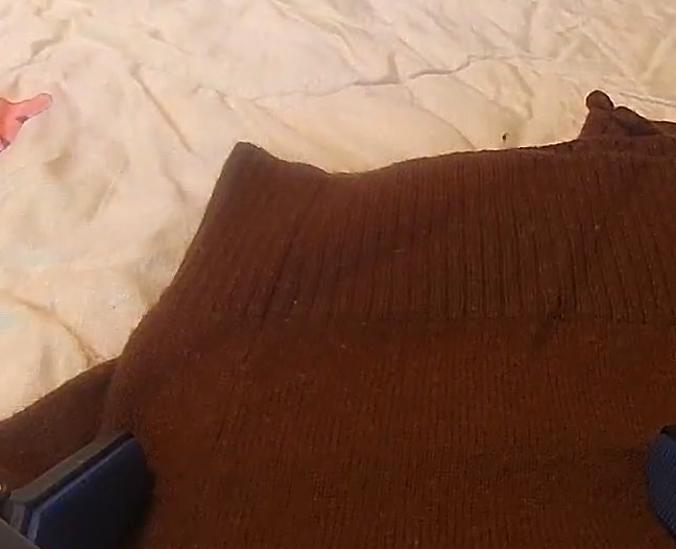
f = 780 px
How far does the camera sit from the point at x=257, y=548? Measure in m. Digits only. 0.128
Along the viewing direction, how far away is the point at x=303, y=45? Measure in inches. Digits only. 11.6
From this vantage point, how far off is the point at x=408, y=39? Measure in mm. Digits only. 302
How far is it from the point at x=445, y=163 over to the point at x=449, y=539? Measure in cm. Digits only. 11.1
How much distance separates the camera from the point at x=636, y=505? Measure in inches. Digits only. 5.0
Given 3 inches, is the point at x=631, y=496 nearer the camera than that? No.
